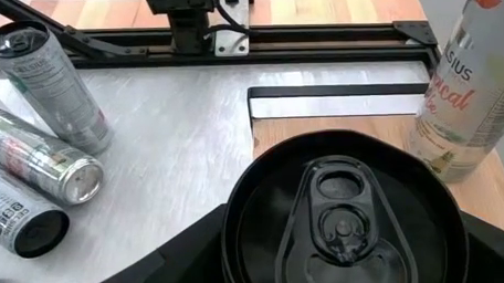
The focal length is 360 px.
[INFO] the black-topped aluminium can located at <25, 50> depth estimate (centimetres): 33.0
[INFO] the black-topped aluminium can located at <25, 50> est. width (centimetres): 5.8
